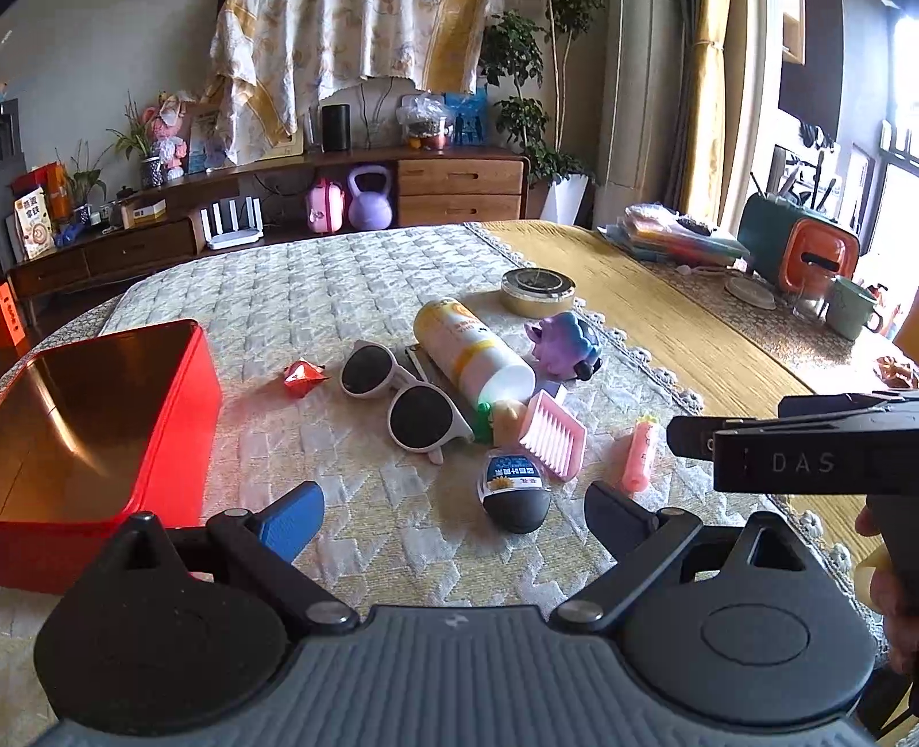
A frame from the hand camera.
- If the gripper were lined up over the red wrapper but meant to reach the dark-capped tube, which way should it shift in the image, right or left? Answer in JSON.
- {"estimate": "right"}
- Scanning the picture left to right like English text, which would you reach first, the dark-capped tube or the red wrapper? Answer in JSON.
- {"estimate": "the red wrapper"}
- To centre the red tin box at pixel 109,419, which direction would be productive to pan, left or right? Answer in JSON.
- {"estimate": "left"}
- Should a rope on the red tin box at pixel 109,419 be pulled leftwards to centre it in the frame? Answer in JSON.
- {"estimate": "no"}
